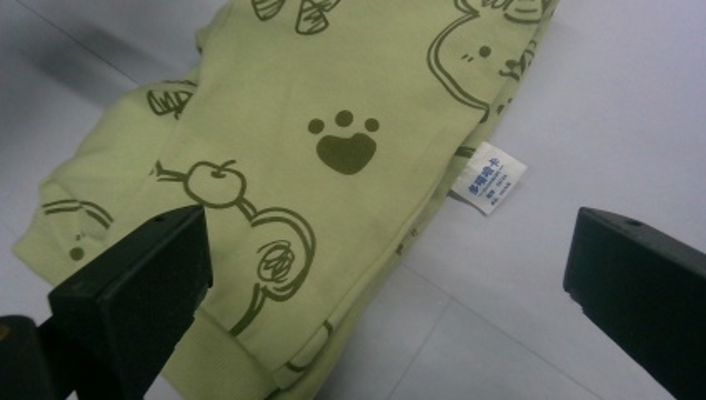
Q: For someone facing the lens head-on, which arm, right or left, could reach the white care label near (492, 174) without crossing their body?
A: Left.
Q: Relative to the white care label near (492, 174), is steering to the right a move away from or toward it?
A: Toward.
